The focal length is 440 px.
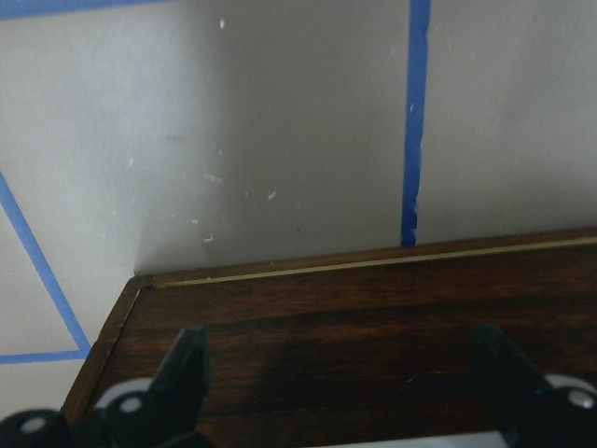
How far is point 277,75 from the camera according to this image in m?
0.222

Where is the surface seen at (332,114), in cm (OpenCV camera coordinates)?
(1.4, -5.8, 23.3)

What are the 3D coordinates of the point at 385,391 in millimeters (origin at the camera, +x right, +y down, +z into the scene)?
(35, 75, 195)

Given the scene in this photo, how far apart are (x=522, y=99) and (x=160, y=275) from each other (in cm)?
23.9

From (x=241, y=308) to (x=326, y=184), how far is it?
88 mm

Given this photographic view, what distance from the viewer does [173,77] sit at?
0.222 meters

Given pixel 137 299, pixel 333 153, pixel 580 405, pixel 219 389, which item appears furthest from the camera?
pixel 137 299

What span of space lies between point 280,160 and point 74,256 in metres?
0.151

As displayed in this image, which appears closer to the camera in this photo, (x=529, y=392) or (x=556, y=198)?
(x=529, y=392)

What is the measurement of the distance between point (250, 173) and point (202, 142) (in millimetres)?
31

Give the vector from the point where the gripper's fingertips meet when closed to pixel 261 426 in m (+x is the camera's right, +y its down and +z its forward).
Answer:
(-0.031, 0.049, 0.028)

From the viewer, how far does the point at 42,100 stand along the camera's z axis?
0.228 meters

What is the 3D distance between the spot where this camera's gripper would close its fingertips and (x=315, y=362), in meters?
0.063

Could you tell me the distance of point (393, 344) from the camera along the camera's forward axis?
8.55 inches

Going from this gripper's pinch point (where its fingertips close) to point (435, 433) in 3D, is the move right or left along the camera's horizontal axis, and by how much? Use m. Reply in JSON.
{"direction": "right", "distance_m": 0.040}

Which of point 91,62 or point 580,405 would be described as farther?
point 91,62

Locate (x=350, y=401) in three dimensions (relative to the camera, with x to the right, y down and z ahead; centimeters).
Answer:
(1.9, 7.9, 19.2)

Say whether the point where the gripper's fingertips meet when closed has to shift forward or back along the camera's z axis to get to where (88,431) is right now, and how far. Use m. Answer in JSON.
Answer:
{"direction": "back", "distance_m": 0.063}

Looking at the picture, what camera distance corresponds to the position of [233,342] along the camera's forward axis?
9.13 inches

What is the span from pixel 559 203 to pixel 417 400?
158 millimetres

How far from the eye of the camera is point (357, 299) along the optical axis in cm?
24.8

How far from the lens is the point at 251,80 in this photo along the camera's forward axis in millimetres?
223

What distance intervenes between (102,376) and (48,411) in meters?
0.139

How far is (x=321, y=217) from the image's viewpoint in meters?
0.268

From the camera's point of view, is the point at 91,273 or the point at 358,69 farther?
the point at 91,273

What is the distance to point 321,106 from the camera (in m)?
0.231

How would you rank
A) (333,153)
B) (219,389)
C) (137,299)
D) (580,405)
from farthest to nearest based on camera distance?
1. (137,299)
2. (333,153)
3. (219,389)
4. (580,405)
